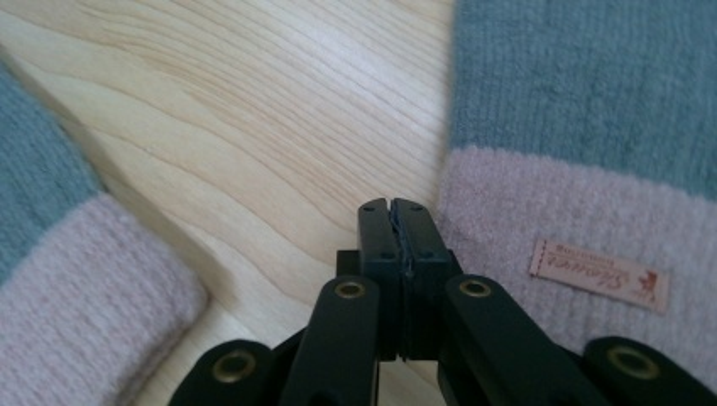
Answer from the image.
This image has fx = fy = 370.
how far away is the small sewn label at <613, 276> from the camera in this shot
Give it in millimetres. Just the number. 92
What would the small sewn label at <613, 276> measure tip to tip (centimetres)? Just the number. 3.3
